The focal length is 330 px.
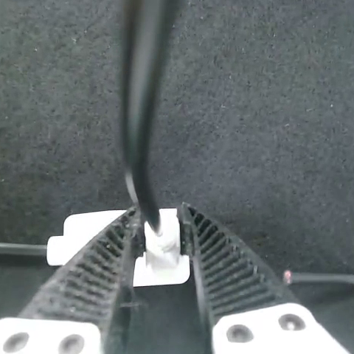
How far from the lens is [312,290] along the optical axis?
136 mm

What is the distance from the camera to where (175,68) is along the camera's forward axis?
0.475ft

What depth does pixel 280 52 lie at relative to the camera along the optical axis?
0.146 meters

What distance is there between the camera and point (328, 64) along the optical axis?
0.479 ft

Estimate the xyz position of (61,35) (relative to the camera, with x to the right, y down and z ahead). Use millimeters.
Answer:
(-49, -59, 145)

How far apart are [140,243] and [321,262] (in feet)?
0.253

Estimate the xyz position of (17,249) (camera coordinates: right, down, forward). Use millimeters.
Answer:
(-64, 29, 139)

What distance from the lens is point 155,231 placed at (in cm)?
12.2

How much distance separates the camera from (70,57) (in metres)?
0.144

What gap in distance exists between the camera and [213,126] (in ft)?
0.469

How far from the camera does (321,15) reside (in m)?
0.148

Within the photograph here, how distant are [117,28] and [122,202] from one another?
7.5 cm

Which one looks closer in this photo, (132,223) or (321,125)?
(132,223)

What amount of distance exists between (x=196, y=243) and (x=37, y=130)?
0.270 ft

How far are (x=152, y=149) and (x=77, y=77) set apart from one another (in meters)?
0.043
